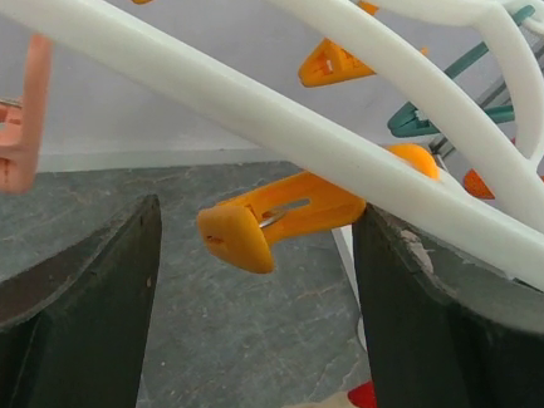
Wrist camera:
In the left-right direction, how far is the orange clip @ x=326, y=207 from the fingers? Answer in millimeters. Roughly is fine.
right 17 mm
